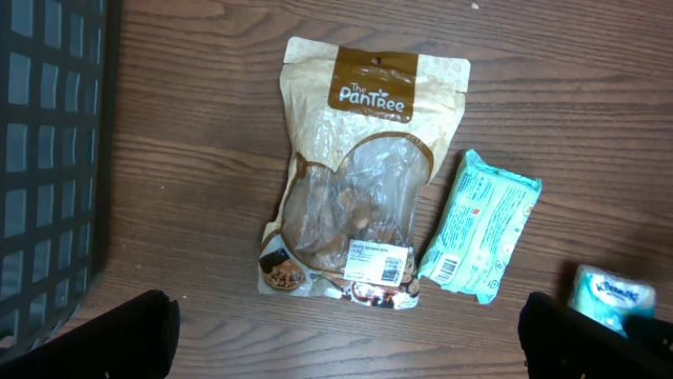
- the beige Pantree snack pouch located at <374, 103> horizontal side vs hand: Right.
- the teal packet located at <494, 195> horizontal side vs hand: Right.
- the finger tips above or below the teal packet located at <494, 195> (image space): Below.
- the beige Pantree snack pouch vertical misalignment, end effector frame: Up by 13 millimetres.
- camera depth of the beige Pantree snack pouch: 280 millimetres.
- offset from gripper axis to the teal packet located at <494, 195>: Right by 134 millimetres, down by 60 millimetres.
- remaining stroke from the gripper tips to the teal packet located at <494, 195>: 190 millimetres.
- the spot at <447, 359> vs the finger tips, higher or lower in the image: Lower.
